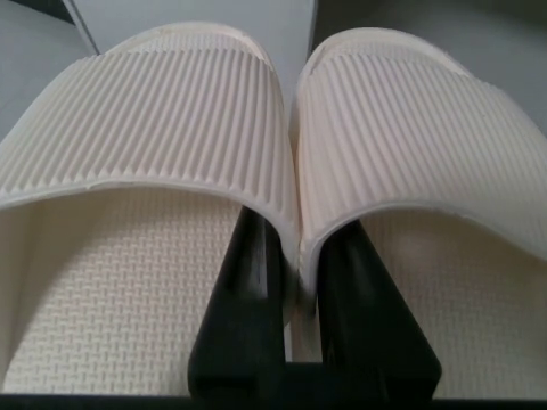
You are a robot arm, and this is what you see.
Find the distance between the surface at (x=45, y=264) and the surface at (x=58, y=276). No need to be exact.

~8 mm

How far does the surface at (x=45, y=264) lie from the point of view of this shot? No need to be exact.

~124 mm

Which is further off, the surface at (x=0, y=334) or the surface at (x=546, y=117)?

The surface at (x=546, y=117)

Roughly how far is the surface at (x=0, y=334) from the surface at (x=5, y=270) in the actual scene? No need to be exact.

~20 mm

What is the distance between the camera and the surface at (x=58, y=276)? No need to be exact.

~120 mm

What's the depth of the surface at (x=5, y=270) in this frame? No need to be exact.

~118 mm

